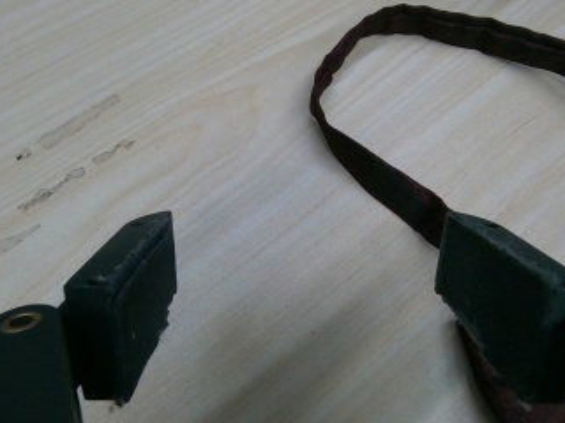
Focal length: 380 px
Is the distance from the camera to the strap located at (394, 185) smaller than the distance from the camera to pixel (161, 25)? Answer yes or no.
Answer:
Yes.
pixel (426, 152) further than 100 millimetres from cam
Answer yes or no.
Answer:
Yes.
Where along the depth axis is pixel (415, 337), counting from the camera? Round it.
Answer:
Close to 13 centimetres.
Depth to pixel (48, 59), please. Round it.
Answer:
About 18 centimetres.
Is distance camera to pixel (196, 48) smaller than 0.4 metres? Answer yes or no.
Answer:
Yes.
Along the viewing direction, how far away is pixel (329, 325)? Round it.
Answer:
That's 13 centimetres.
